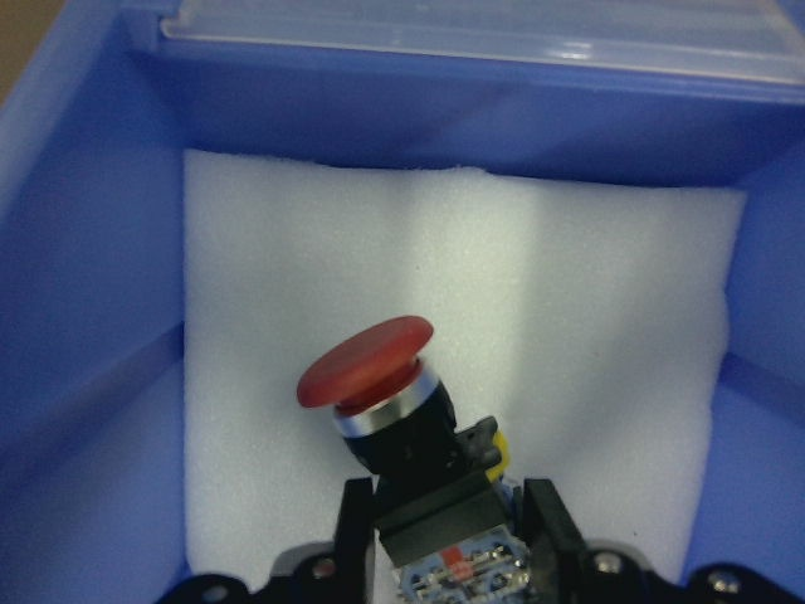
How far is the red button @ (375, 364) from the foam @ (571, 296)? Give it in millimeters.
That's roughly 74 mm.
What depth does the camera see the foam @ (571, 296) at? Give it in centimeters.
Around 18.5 cm.
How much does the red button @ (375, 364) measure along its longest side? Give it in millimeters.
Probably 38 mm.
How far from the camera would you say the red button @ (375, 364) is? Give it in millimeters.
Depth: 146 mm.
